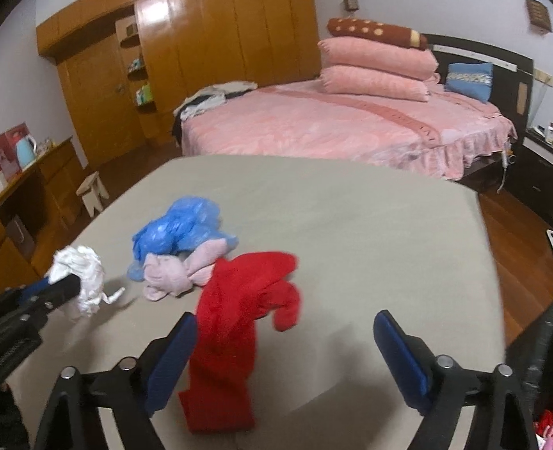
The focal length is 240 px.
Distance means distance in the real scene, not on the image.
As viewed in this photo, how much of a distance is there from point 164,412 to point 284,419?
0.274ft

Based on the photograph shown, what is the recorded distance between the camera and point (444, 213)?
0.760 feet

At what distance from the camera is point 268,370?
0.446ft

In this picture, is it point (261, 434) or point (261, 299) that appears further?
point (261, 299)

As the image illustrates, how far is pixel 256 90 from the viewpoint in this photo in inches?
66.41

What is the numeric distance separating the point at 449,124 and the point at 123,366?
1126 millimetres

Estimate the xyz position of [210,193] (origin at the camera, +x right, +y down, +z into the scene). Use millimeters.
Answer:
(-95, -46, 333)

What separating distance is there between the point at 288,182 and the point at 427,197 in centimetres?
18.4

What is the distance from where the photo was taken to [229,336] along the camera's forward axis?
0.14 metres

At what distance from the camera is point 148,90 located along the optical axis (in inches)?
91.21

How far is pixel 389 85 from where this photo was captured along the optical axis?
3.232 feet

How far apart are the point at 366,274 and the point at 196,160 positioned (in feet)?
1.31

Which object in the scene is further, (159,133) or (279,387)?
(159,133)

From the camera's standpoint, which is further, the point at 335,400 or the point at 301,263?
the point at 301,263

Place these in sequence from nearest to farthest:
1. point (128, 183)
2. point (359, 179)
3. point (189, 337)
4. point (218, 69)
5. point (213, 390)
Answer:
1. point (189, 337)
2. point (213, 390)
3. point (359, 179)
4. point (128, 183)
5. point (218, 69)

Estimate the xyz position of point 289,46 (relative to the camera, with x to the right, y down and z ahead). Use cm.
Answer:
(14.4, -246.9, 262.2)

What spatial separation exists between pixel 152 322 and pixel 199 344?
2.85 inches

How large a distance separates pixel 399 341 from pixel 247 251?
6.75 inches

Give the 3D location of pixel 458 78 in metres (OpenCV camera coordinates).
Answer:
(1.307, -1.135, 1.130)

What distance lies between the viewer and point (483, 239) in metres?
0.19

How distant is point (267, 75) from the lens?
9.103 ft

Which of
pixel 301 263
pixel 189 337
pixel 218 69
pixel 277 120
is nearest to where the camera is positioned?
pixel 189 337

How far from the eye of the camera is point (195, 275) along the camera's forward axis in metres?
0.19
